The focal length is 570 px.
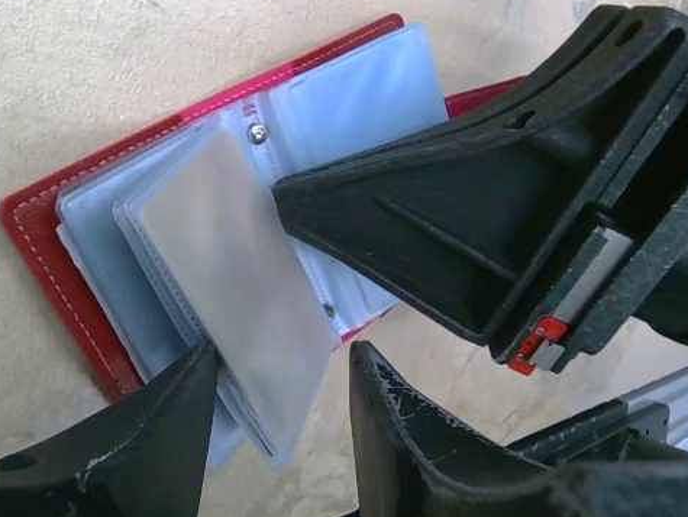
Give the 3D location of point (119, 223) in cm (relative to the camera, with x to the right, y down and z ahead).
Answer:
(-5.4, -0.8, 13.1)

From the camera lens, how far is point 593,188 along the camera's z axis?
0.491 ft

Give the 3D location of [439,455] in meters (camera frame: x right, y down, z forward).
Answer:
(0.013, 0.026, 0.076)

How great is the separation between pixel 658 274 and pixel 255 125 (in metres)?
0.12

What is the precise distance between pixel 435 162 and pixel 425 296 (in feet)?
0.14

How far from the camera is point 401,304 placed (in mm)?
247

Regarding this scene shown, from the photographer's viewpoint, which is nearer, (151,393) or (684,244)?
(151,393)

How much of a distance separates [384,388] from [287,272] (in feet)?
0.28

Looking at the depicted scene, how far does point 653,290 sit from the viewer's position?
16.4 cm

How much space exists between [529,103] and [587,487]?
0.476 feet

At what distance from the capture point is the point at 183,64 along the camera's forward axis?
0.16 meters

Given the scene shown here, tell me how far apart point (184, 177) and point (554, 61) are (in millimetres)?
116

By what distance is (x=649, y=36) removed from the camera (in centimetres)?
13.8

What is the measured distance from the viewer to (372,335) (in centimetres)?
23.7

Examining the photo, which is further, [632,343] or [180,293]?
[632,343]

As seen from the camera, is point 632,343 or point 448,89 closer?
point 448,89

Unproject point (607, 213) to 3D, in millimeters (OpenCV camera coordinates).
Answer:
(70, -12, 153)

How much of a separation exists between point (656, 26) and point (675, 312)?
0.08m

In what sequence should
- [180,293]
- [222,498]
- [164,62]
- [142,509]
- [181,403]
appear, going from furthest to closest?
[222,498] > [164,62] > [180,293] > [181,403] > [142,509]

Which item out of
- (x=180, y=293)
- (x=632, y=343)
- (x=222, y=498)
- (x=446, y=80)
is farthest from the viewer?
(x=632, y=343)

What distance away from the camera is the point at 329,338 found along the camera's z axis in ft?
0.67

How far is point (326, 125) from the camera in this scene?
0.615ft

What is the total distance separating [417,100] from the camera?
198mm
